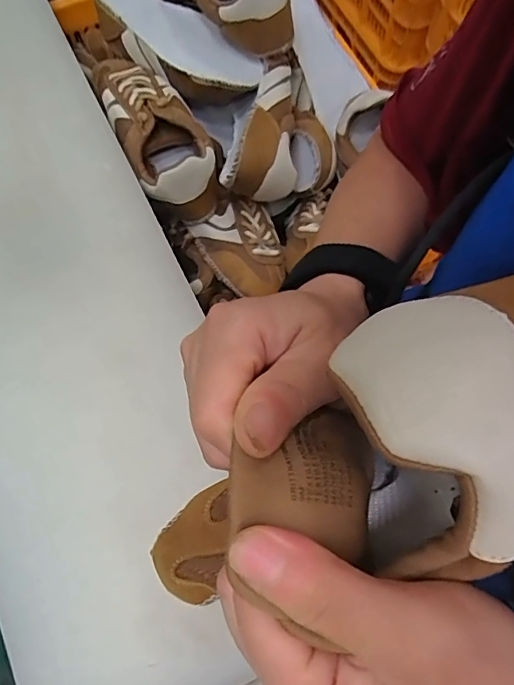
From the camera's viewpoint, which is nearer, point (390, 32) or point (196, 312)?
point (196, 312)

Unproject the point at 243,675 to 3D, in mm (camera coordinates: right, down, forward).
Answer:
(-11, 242, 332)

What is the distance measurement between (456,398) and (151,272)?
1.228ft

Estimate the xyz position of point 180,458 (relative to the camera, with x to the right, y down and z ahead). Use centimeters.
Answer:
(-6.3, 9.7, 38.8)

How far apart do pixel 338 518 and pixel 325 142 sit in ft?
1.836

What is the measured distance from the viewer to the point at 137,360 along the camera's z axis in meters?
0.418

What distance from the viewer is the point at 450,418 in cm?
12.0

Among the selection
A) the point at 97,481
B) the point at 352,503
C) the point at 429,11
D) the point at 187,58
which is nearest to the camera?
the point at 352,503

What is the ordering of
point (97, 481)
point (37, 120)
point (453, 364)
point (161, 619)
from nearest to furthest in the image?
1. point (453, 364)
2. point (161, 619)
3. point (97, 481)
4. point (37, 120)

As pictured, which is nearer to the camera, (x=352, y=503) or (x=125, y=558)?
(x=352, y=503)

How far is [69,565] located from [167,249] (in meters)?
0.289

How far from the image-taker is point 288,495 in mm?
144

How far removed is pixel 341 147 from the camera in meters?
0.633

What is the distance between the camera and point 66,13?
76.9 cm

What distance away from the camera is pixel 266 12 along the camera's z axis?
590mm

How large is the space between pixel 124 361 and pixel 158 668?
0.239 metres

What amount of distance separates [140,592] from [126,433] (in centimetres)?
12.4

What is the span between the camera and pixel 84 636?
13.48 inches

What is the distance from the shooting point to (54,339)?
43.5 cm

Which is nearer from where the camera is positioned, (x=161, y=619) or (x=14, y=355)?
(x=161, y=619)

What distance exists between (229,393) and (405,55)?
1226 millimetres

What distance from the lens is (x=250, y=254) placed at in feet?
1.947

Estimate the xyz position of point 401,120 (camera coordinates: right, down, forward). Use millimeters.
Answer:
(86, -131, 321)
